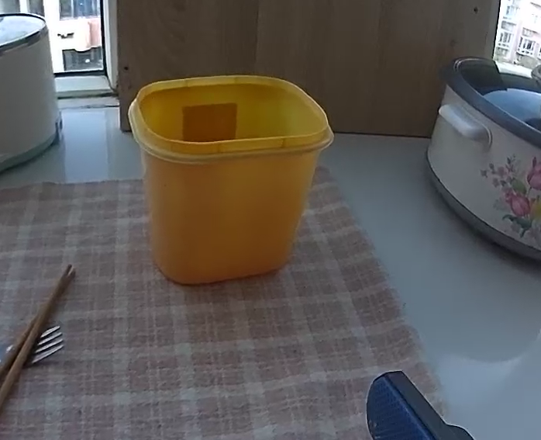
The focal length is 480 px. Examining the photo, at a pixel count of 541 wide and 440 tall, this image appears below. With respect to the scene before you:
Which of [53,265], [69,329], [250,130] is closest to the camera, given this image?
[69,329]

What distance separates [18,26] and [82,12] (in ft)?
0.528

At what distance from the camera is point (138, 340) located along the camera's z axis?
0.344 meters

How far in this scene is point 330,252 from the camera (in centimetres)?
45.7

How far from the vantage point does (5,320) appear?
1.090 ft

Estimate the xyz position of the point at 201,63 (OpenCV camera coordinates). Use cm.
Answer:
(-8.1, -19.6, 57.0)

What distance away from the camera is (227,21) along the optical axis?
0.552 m

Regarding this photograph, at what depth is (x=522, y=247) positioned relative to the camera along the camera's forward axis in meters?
0.474

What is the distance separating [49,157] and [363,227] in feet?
1.214

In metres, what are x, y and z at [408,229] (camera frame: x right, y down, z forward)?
(0.153, 0.009, 0.511)

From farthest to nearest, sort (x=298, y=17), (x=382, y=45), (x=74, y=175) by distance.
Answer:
(x=382, y=45)
(x=298, y=17)
(x=74, y=175)

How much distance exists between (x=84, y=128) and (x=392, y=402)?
1.885 ft

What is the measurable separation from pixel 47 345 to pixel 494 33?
721 mm

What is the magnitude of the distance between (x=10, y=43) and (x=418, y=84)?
538 mm

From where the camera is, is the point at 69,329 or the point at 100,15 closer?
the point at 69,329

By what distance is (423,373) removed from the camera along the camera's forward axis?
351 millimetres

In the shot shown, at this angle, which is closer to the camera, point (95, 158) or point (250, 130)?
point (250, 130)

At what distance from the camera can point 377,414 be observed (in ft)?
0.359

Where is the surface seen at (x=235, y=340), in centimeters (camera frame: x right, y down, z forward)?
(-2.6, 9.2, 36.0)

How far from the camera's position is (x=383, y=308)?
40.7cm

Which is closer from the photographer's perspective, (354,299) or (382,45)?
(354,299)

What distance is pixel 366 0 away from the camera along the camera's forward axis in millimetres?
577

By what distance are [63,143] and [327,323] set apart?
390 millimetres
